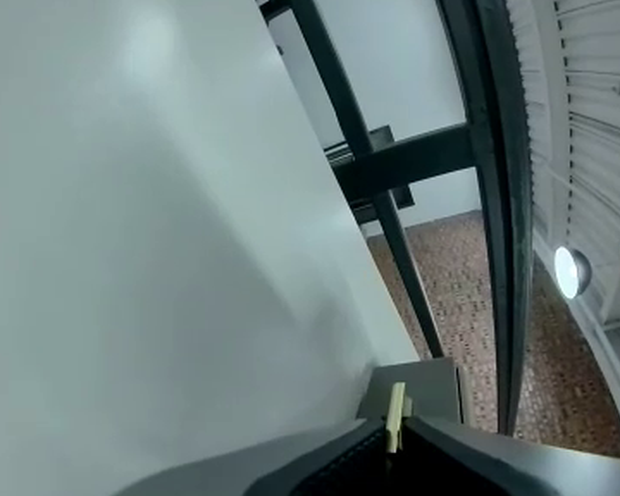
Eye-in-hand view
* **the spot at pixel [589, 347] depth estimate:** 1.829 m.
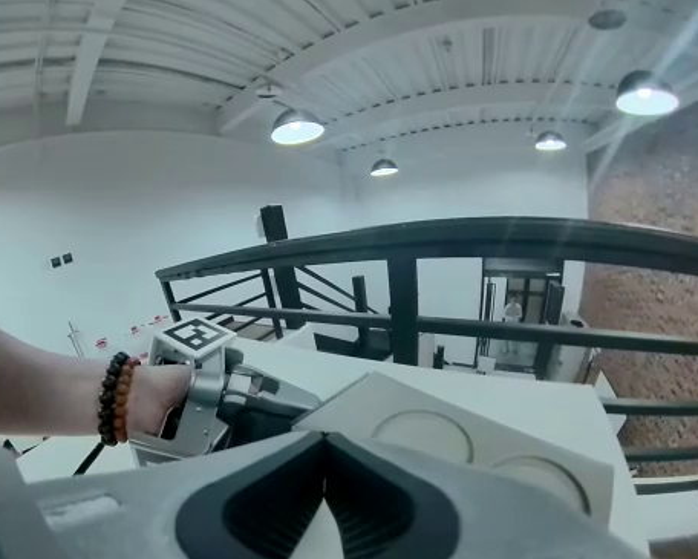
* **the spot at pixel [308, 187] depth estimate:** 4.725 m.
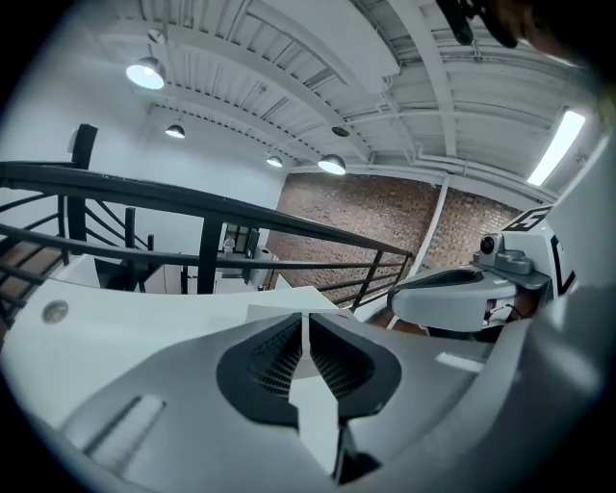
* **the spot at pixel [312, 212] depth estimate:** 4.719 m.
